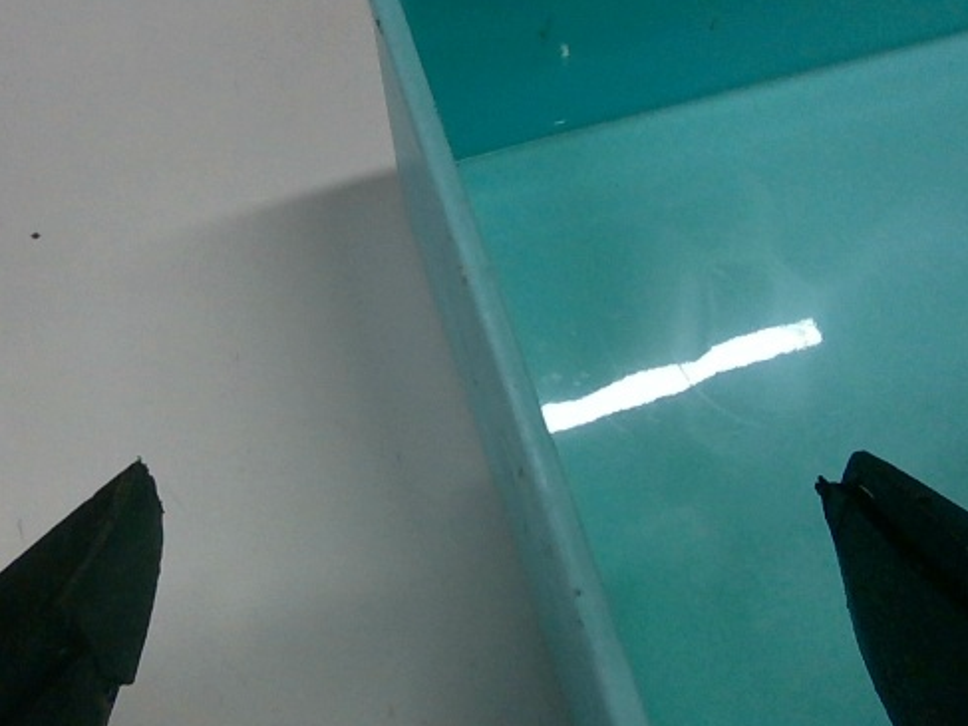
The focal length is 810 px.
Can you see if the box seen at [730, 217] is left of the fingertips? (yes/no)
No.

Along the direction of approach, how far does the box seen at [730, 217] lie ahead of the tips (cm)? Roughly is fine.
About 12 centimeters.

